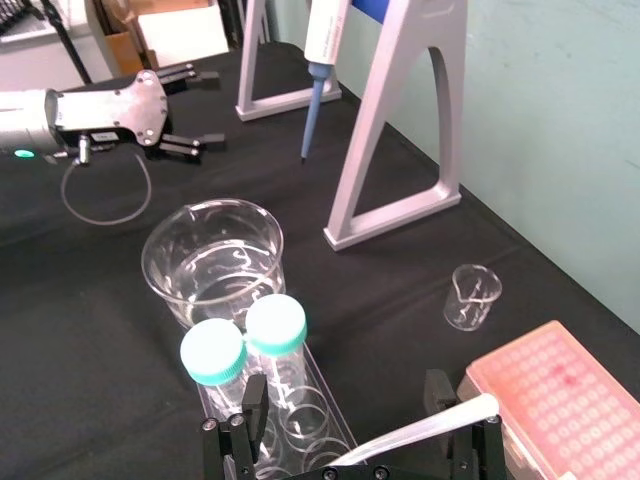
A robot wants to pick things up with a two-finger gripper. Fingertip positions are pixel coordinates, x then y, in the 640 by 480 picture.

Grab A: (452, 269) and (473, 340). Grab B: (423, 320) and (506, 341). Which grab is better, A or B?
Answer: A

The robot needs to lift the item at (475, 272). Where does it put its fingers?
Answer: [[435, 287], [501, 318]]

